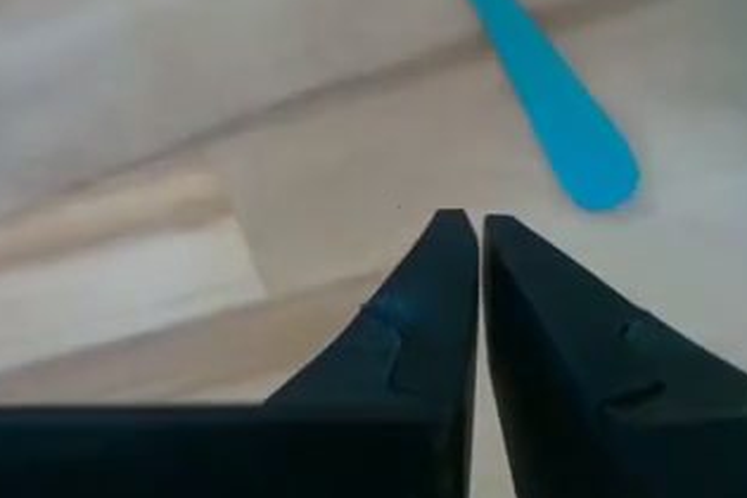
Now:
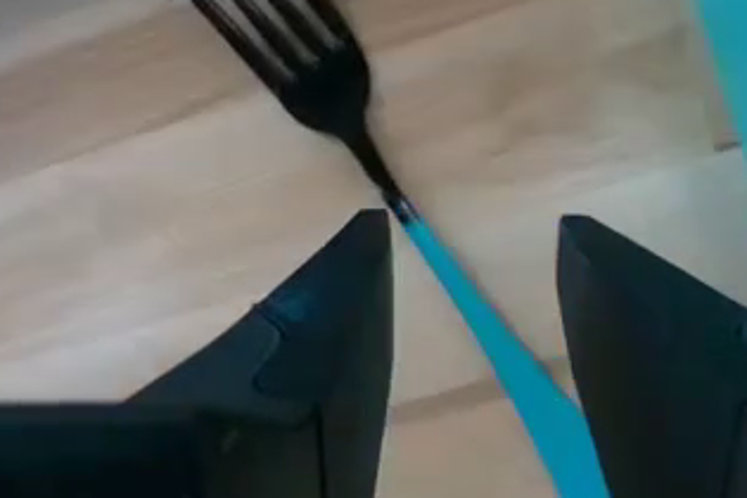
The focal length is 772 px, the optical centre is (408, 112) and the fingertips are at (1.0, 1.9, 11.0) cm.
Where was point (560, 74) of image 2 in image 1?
out of view
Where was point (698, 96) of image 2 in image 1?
out of view
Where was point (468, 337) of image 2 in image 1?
out of view
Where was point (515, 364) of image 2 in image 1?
[504, 17]
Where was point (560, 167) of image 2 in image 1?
out of view
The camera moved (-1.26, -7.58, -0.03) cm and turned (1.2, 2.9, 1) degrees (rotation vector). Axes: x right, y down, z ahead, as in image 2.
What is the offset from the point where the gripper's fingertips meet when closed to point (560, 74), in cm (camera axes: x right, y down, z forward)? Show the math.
In image 1: out of view, so can't triangulate
Depth ≈ 15.7 cm
Right of the camera = (x - centre x) * depth / focal length = (560 - 408) * 15.7 / 772 = 3.1 cm
Down from the camera = (y - centre y) * depth / focal length = (74 - 112) * 15.7 / 772 = -0.8 cm
From the fingertips = (right, down, depth) - fingertips = (3.1, -0.8, 15.7) - (1.0, 1.9, 11.0) = (2.1, -2.7, 4.7) cm
Between the fingers? no
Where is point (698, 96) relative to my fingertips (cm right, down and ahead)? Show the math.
In image 1: out of view, so can't triangulate
Depth ≈ 15.6 cm
Right of the camera = (x - centre x) * depth / focal length = (698 - 408) * 15.6 / 772 = 5.9 cm
Down from the camera = (y - centre y) * depth / focal length = (96 - 112) * 15.6 / 772 = -0.3 cm
From the fingertips = (right, down, depth) - fingertips = (5.9, -0.3, 15.6) - (1.0, 1.9, 11.0) = (4.9, -2.2, 4.6) cm
Between the fingers? no
